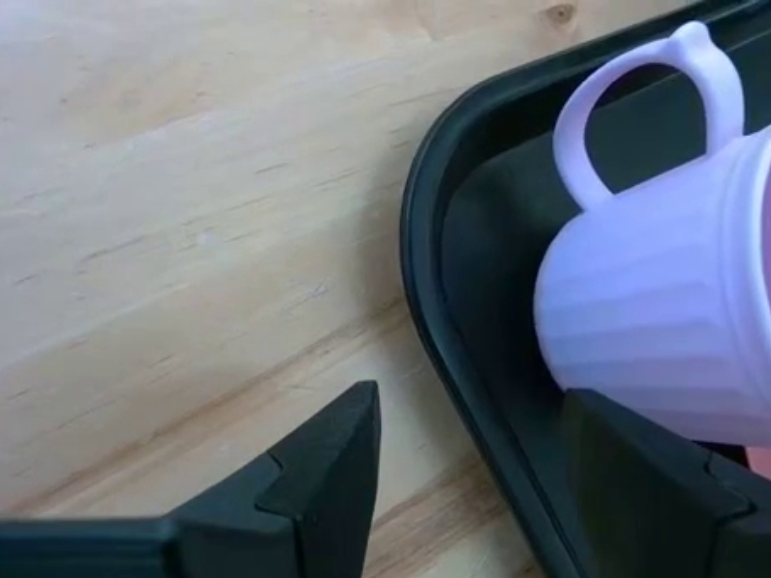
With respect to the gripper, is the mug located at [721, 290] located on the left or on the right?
right
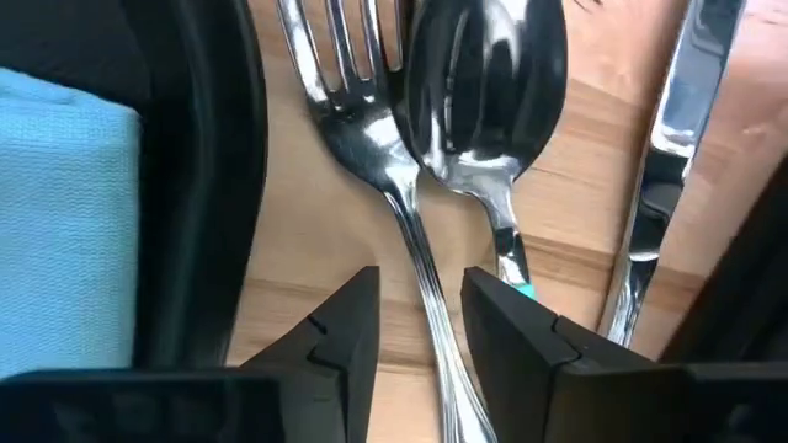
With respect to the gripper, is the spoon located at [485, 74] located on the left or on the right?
right
